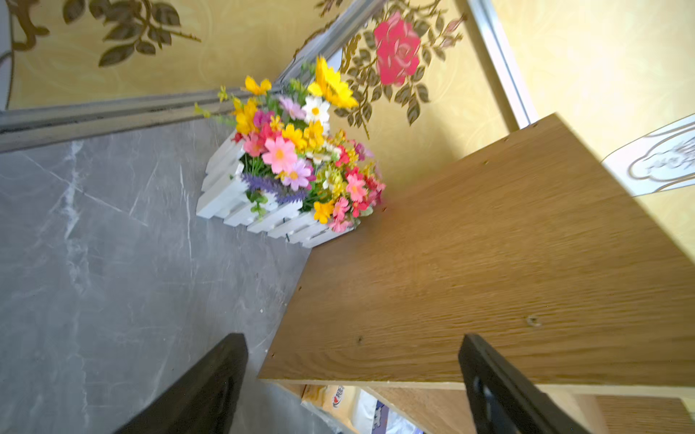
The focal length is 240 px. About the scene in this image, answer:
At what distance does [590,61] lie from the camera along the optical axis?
0.418m

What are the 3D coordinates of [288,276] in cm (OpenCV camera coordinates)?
(-10.2, 10.2, 40.4)

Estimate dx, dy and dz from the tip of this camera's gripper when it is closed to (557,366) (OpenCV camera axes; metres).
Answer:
(0.121, 0.034, 0.045)

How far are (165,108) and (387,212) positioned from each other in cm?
38.8

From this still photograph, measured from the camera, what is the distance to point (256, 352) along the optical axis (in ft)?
1.073

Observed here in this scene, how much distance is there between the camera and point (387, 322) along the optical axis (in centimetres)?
23.9

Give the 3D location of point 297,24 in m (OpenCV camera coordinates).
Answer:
(-0.096, -0.323, 0.448)

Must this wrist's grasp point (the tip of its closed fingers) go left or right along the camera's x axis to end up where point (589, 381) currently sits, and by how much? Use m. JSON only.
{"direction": "right", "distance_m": 0.128}

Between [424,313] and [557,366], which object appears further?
[424,313]

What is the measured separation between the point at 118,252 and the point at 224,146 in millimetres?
162

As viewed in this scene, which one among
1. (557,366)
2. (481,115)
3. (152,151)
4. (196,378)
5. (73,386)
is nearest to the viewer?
(196,378)

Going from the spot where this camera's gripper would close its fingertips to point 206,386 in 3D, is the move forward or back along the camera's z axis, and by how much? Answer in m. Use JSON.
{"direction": "back", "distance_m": 0.024}

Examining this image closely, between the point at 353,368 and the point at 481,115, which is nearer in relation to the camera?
the point at 353,368

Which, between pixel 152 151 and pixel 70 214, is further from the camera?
pixel 152 151

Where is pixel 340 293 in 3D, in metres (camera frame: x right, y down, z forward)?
(-0.011, 0.102, 0.318)

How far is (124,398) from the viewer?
0.225 metres

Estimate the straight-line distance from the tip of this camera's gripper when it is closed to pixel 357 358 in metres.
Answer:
0.163

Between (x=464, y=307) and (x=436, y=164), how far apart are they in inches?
18.33

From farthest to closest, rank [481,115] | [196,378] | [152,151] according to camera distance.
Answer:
[481,115]
[152,151]
[196,378]

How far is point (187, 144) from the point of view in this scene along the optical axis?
0.351 metres

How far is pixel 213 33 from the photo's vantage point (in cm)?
34.5

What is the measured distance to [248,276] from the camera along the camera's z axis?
35.4 cm

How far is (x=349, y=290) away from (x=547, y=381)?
20.5 cm

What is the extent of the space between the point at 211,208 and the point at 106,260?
109 millimetres

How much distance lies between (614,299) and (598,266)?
0.023m

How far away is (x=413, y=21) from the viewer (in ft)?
1.651

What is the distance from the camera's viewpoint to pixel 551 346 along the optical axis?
148 millimetres
